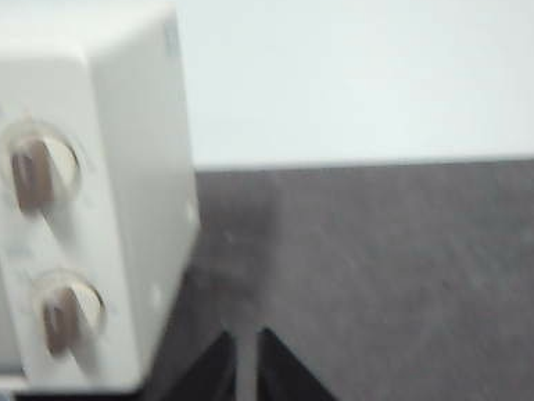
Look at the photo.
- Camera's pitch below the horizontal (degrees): 22
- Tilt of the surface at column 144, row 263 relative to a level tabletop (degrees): 88
